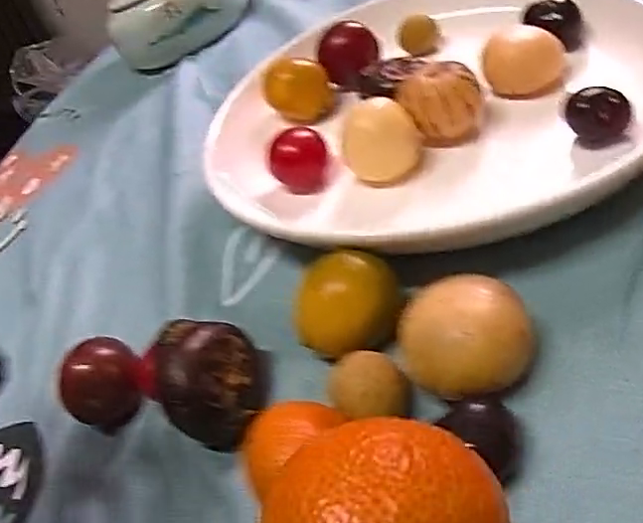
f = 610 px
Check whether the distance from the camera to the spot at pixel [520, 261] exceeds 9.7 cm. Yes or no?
Yes
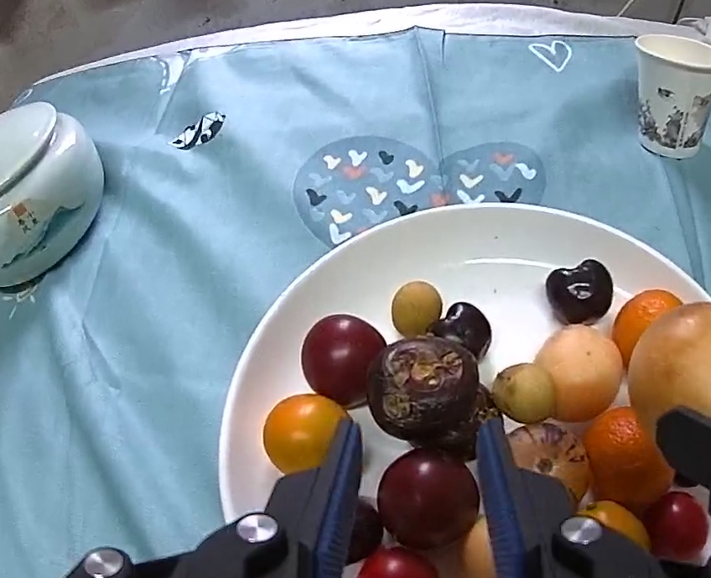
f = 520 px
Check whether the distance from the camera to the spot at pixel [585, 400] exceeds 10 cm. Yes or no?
Yes
